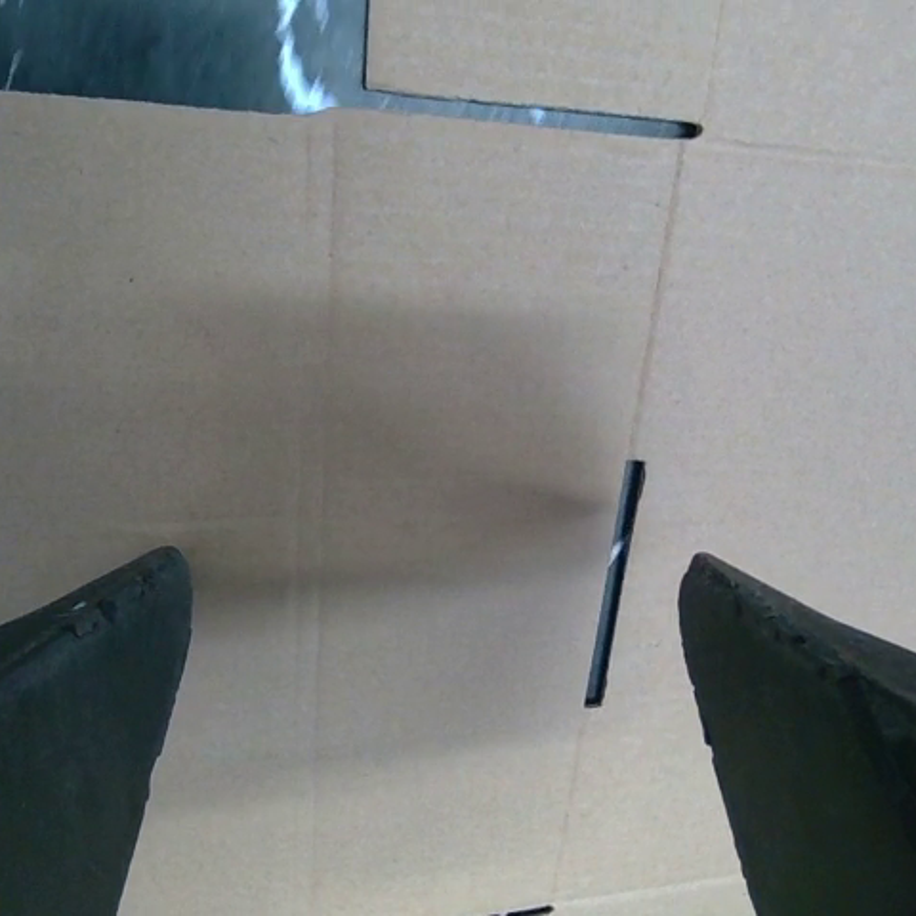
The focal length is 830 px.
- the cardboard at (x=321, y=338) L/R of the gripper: Left
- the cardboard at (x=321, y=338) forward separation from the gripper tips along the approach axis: 2.6 centimeters
